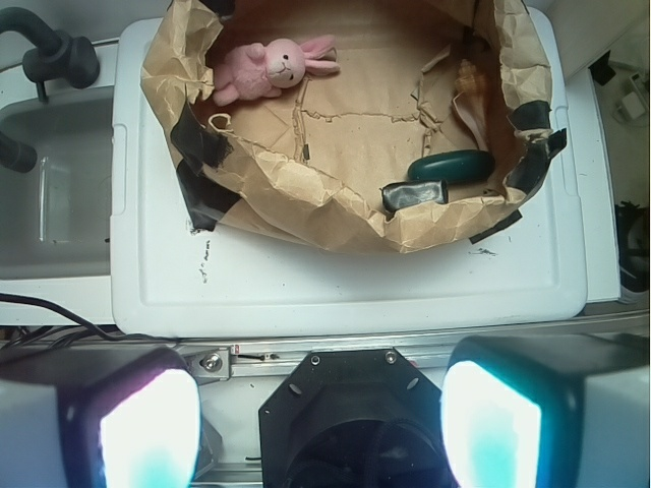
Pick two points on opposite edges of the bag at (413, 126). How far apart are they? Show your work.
Real span ≈ 22.1 cm
Edges: (163, 126), (549, 126)
Span in the image = 549 − 163 = 386 px
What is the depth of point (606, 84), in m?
0.29
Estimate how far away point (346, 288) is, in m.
0.27
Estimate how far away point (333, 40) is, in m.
0.27
